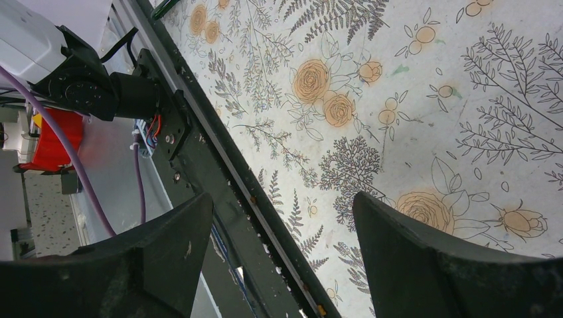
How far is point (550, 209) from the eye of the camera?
6.17 inches

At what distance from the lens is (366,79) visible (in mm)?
226

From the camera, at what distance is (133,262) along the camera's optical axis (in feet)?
0.238

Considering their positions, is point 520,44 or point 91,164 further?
point 91,164

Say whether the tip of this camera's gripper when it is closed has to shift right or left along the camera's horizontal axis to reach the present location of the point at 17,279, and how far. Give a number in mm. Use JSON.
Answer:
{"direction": "left", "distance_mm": 41}

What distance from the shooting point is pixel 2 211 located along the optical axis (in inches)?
74.18

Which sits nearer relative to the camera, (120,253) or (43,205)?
(120,253)

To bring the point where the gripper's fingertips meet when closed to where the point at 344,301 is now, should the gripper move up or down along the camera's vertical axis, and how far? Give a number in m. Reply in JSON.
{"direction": "down", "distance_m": 0.099}

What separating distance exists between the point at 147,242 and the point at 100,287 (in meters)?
0.022

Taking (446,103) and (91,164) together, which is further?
(91,164)

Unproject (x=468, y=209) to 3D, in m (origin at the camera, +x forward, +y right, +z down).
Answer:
(0.182, 0.118, 0.030)

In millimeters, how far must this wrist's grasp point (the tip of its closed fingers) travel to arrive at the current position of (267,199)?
154

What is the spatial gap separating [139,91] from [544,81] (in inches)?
16.85

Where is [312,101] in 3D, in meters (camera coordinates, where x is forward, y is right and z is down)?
(0.260, 0.025, -0.056)

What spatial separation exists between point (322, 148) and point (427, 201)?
3.72 inches

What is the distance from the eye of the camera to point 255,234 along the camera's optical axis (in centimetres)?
31.0

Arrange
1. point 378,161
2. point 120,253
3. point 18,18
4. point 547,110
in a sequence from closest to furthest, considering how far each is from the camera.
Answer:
point 120,253
point 547,110
point 378,161
point 18,18

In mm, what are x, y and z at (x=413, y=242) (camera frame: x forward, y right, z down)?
(81, 37, 23)

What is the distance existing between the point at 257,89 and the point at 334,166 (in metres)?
0.123

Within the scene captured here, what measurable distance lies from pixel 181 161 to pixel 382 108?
11.38 inches

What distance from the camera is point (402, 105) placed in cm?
20.8

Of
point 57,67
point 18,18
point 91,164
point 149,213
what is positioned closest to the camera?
point 18,18

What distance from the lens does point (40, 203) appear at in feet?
6.580

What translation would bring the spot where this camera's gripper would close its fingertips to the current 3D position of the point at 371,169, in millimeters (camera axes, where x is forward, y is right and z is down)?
(75, 69, -12)

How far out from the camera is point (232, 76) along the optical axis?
33.4cm

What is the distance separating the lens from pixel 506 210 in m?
0.169

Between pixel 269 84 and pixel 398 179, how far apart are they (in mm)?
160
